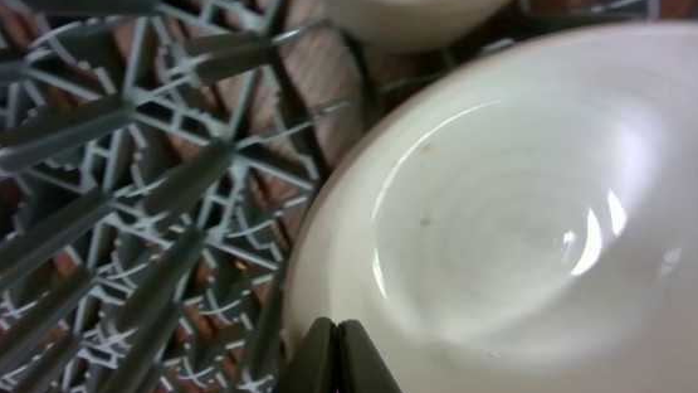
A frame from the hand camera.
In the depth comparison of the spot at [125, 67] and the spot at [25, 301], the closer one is the spot at [125, 67].
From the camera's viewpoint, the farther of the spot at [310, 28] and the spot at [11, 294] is the spot at [11, 294].
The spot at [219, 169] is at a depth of 180 millimeters.
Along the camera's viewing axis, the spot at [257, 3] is 178 millimeters out.
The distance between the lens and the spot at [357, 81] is 191 millimeters.
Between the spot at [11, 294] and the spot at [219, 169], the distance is 150 millimeters.
